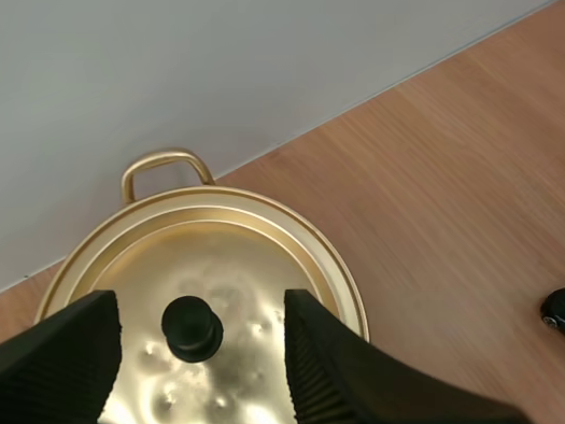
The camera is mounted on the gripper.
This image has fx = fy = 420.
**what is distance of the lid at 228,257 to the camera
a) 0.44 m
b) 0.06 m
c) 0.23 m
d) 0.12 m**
c

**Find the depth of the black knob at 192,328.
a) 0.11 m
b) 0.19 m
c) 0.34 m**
b

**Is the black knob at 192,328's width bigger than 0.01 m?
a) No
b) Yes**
b

